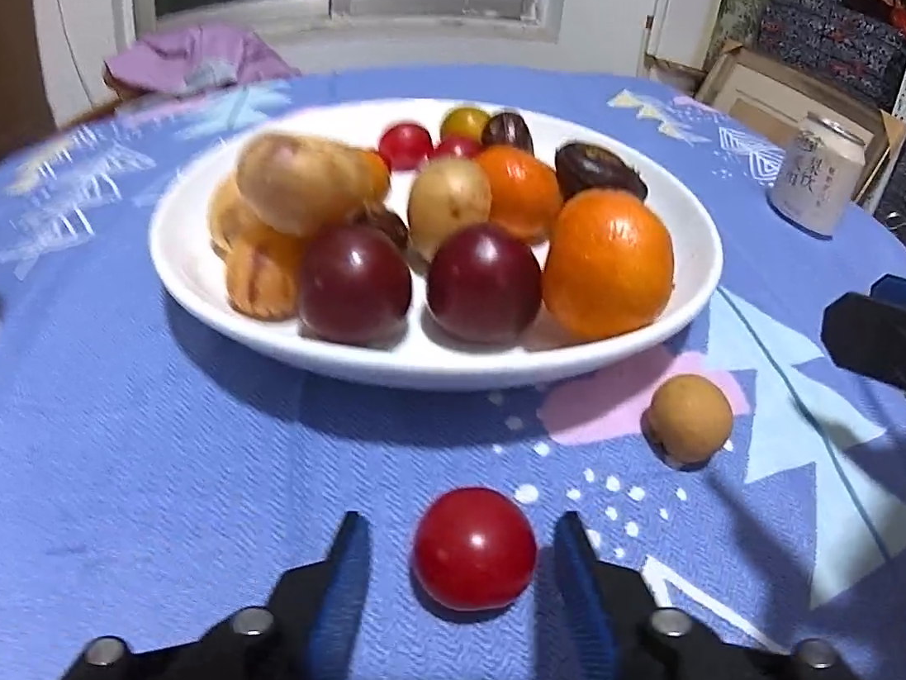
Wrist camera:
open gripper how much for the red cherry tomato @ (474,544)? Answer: 2.9 cm.
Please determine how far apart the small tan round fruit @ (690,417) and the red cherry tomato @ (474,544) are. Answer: 8.3 cm.
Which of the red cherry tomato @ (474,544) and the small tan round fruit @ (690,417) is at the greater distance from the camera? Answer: The small tan round fruit.
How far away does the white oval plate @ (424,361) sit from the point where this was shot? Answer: 12.9 cm.
